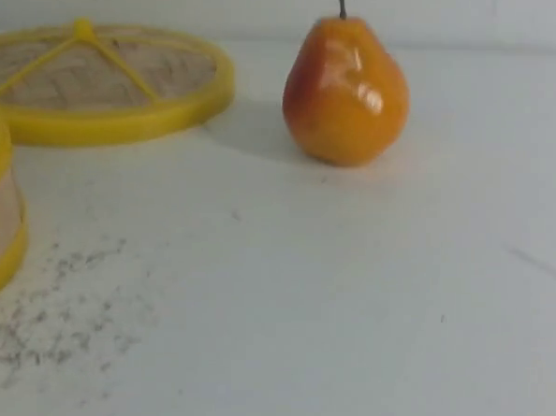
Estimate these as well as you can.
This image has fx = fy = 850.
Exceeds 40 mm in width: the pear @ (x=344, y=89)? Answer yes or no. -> Yes
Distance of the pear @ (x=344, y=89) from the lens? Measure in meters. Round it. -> 0.48 m
